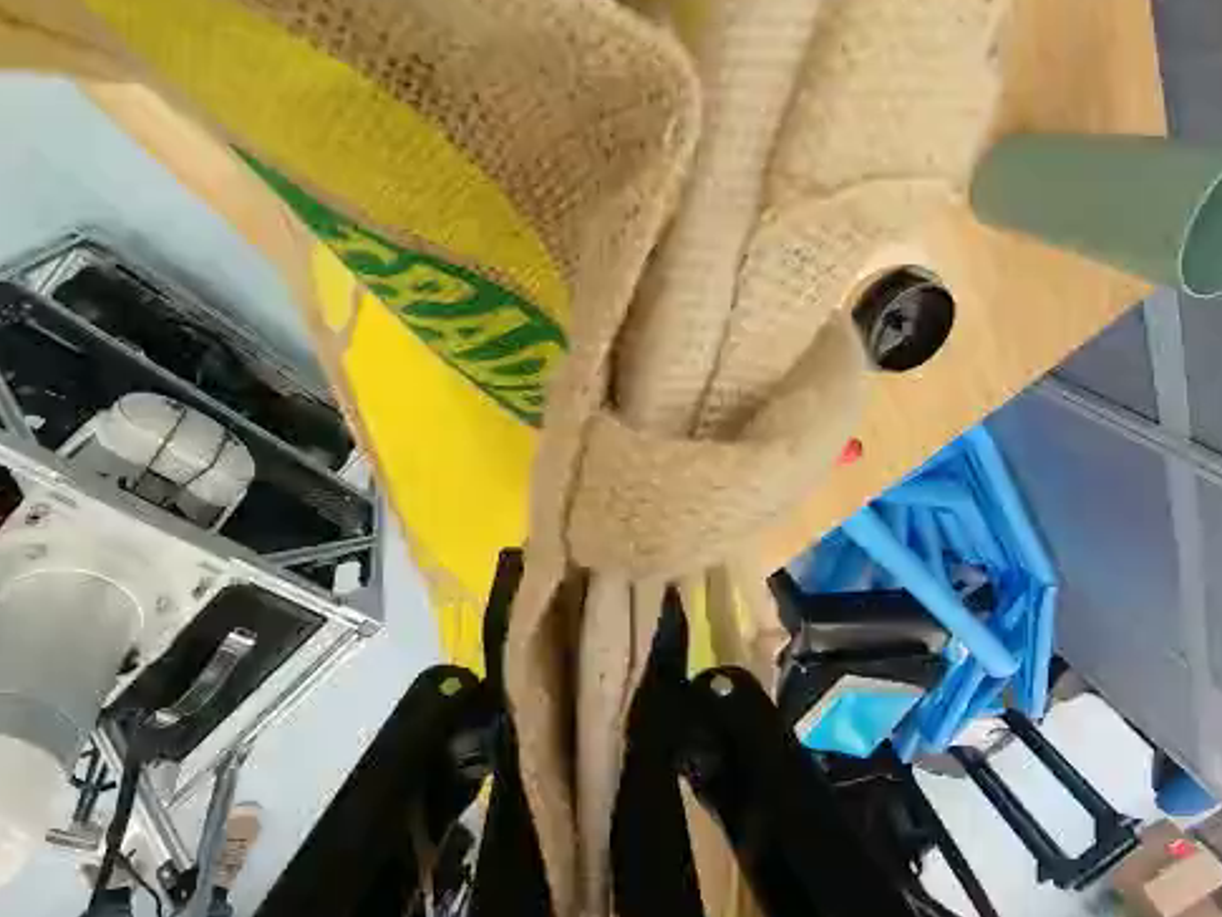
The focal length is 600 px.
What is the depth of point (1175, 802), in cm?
187.5
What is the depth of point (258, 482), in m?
0.832
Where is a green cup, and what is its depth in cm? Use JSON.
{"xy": [1127, 205], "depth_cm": 35.4}
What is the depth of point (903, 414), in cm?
56.3
